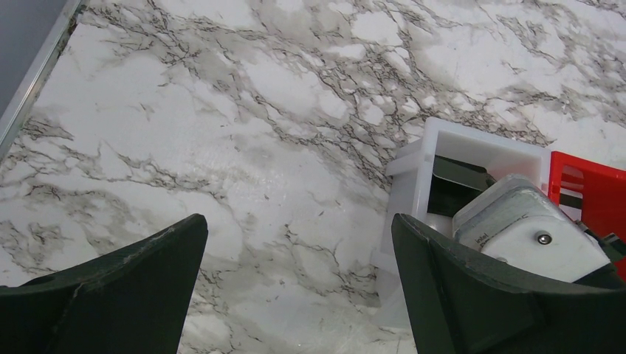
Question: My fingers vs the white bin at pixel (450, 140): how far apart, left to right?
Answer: right: 12.4 cm

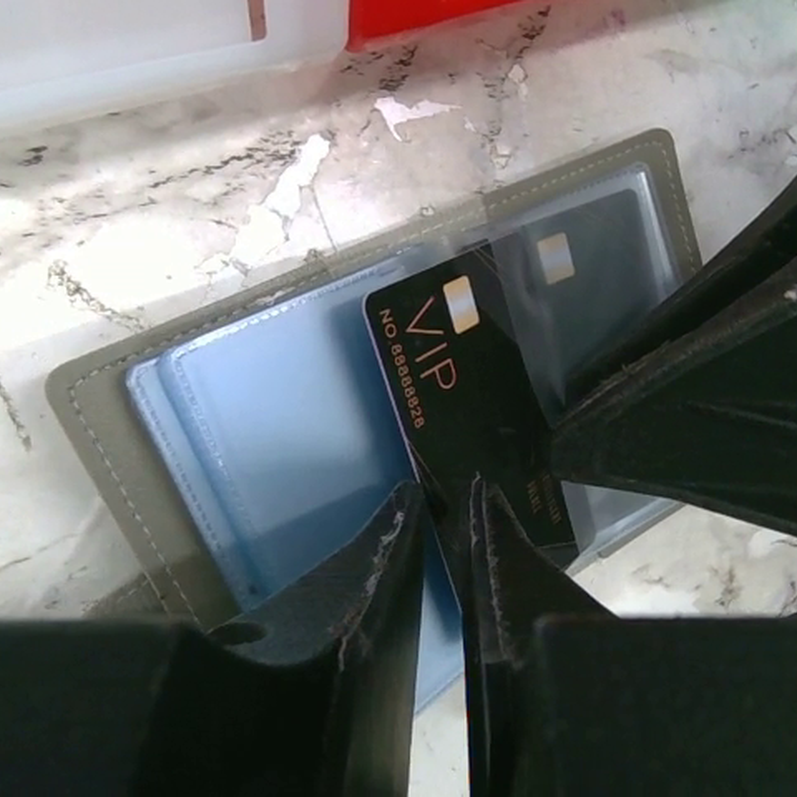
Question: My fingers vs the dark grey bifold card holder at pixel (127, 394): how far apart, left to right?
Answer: left: 6.3 cm

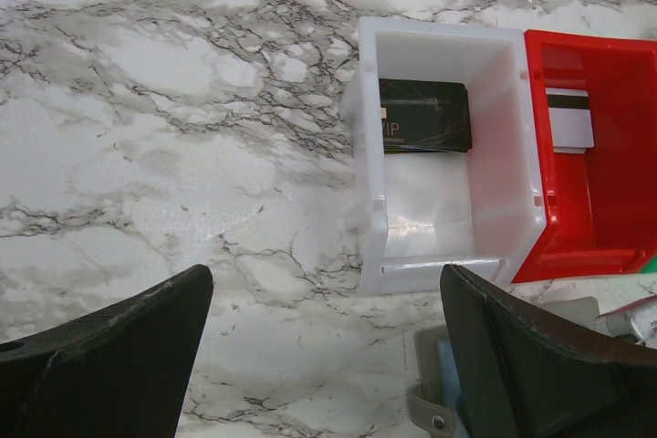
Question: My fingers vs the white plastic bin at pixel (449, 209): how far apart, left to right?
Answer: right: 9.5 cm

